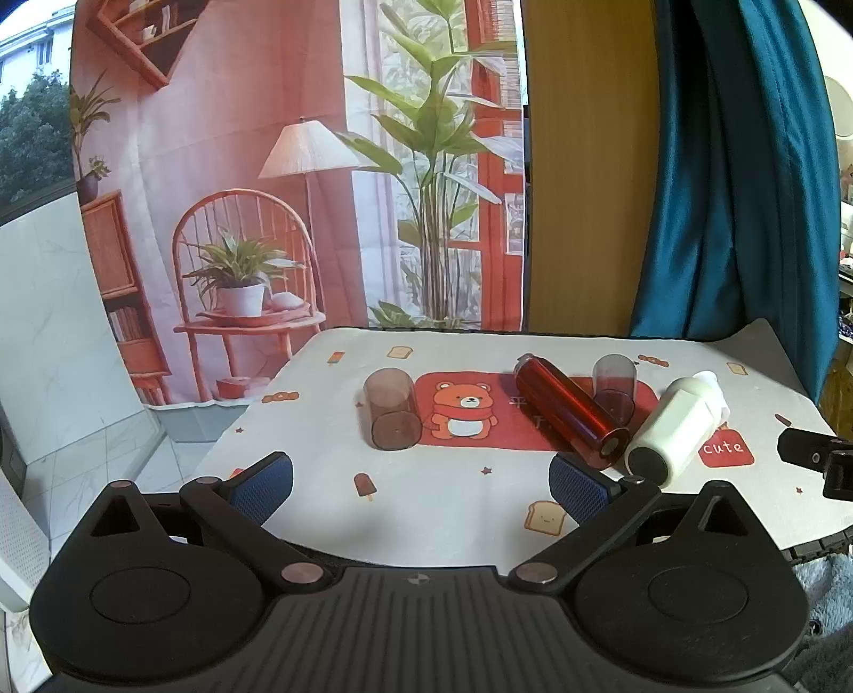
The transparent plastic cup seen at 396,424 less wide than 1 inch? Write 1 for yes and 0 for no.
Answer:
0
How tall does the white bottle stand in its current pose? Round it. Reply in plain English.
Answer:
The white bottle stands 3 inches high.
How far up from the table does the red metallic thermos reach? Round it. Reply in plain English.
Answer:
The red metallic thermos stands 2 inches high.
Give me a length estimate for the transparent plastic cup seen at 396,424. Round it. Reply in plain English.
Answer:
The estimated length of the transparent plastic cup seen at 396,424 is 4 inches.
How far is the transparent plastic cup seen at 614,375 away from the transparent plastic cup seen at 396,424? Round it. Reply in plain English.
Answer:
The vector from the transparent plastic cup seen at 614,375 to the transparent plastic cup seen at 396,424 has a length of 12 inches.
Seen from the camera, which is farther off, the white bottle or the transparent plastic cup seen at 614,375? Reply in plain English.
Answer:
When the white bottle and the transparent plastic cup seen at 614,375 are compared by camera distance, the farther is the transparent plastic cup.
